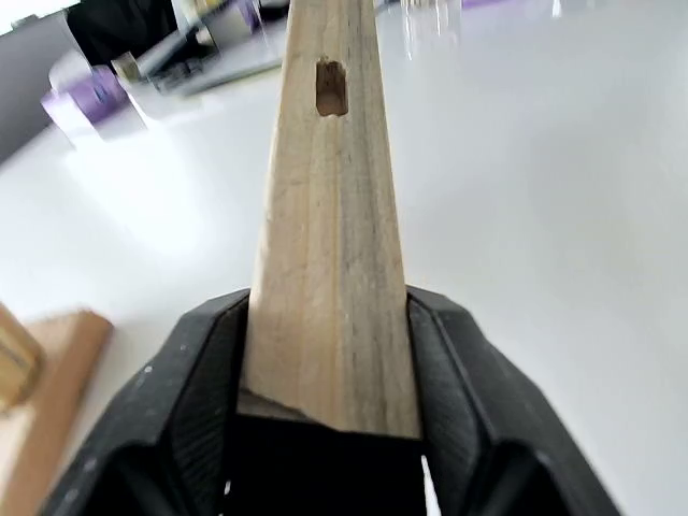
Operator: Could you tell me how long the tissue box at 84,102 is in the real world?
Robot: I'd put the tissue box at 84,102 at 0.147 meters.
